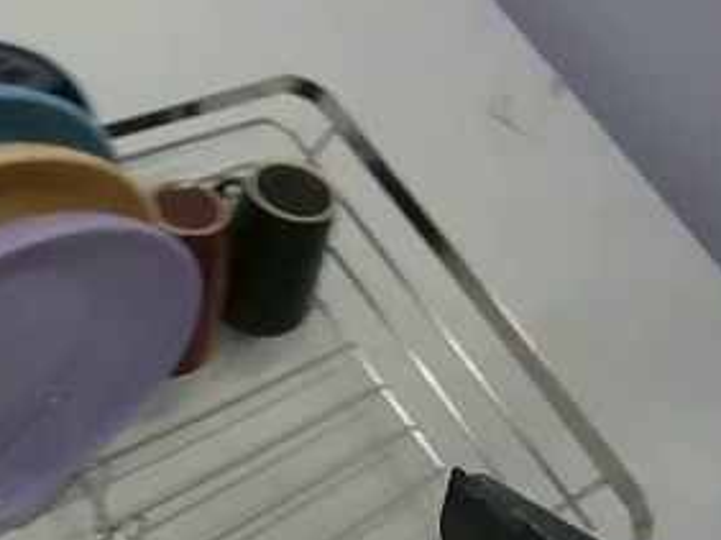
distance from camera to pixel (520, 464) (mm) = 632
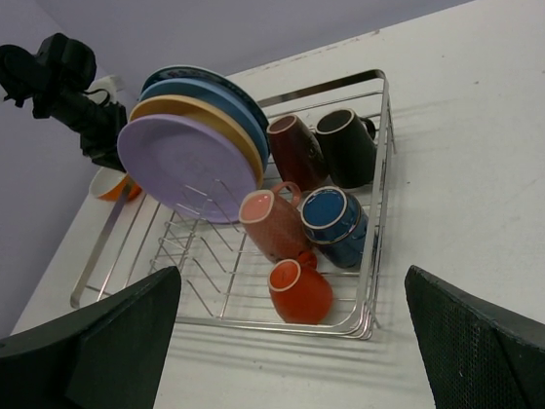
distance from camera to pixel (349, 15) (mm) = 705
